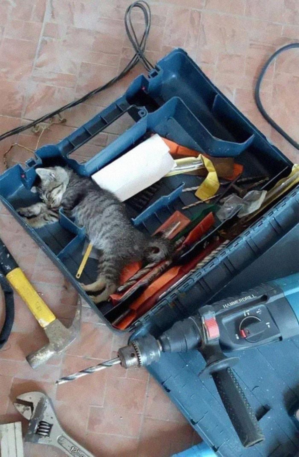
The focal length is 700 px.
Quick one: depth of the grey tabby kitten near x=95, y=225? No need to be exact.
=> Relative to the camera, the grey tabby kitten near x=95, y=225 sits at a depth of 121 centimeters.
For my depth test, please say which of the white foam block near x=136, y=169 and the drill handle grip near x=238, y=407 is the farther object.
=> From the camera's viewpoint, the farther of the white foam block near x=136, y=169 and the drill handle grip near x=238, y=407 is the white foam block.
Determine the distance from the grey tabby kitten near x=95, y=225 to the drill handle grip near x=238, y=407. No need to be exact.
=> The real-world distance between the grey tabby kitten near x=95, y=225 and the drill handle grip near x=238, y=407 is approximately 39 centimeters.
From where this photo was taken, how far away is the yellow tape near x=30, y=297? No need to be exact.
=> Along the camera's viewing axis, the yellow tape near x=30, y=297 is 118 centimeters out.
